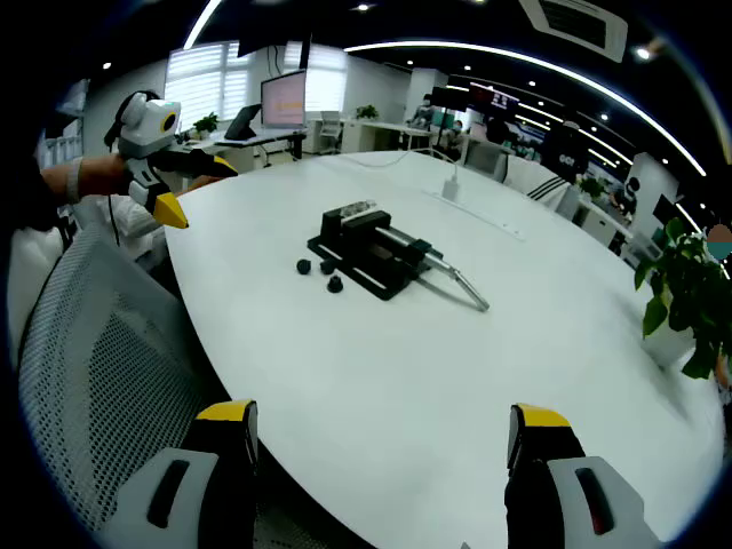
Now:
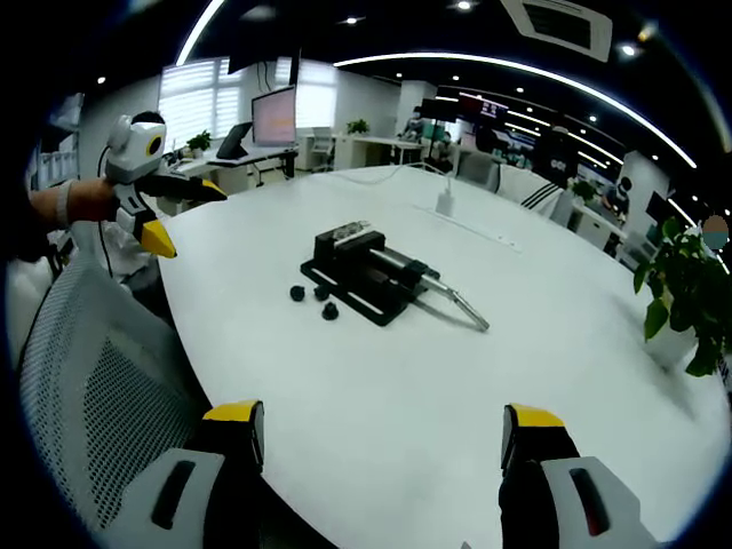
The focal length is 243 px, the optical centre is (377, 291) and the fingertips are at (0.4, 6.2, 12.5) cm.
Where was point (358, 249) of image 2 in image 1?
[364, 227]
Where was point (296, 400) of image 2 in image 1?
[298, 378]
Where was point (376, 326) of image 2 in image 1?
[380, 300]
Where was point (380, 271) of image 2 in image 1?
[385, 249]
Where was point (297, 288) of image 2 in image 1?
[303, 261]
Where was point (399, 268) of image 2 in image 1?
[404, 246]
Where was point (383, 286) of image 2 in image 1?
[387, 263]
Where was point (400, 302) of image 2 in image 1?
[404, 278]
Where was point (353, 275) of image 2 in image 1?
[359, 251]
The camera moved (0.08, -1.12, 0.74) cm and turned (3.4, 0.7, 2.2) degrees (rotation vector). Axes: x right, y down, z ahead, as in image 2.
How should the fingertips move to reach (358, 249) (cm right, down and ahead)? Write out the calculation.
In image 1: (364, 227)
Lens distortion: small
Corrected for the turn = (364, 227) rotated by (-3.4, -0.7, -2.2) degrees = (359, 243)
Disparity in y = 243 - 249 = -6 px, too small to triangulate
Depth by eye ≈ 30.6 cm
Right of the camera = (x - centre x) × depth / focal length = (358 - 377) × 30.6 / 243 = -2.4 cm
Down from the camera = (y - centre y) × depth / focal length = (249 - 291) × 30.6 / 243 = -5.3 cm
Offset = (right, down, depth) - fingertips = (-2.4, -5.3, 30.6) - (0.4, 6.2, 12.5) = (-2.8, -11.5, 18.1) cm
Would closing now pinch that exact spot? no
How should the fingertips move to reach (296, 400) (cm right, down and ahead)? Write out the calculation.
In image 1: (298, 378)
Lens distortion: too large to triangulate
Depth by eye ≈ 18.0 cm
Right of the camera ≈ -6.7 cm
Down from the camera ≈ 9.1 cm
Offset = (right, down, depth) - fingertips = (-6.7, 9.1, 18.0) - (0.4, 6.2, 12.5) = (-7.1, 2.9, 5.5) cm
Would closing now pinch that exact spot? no
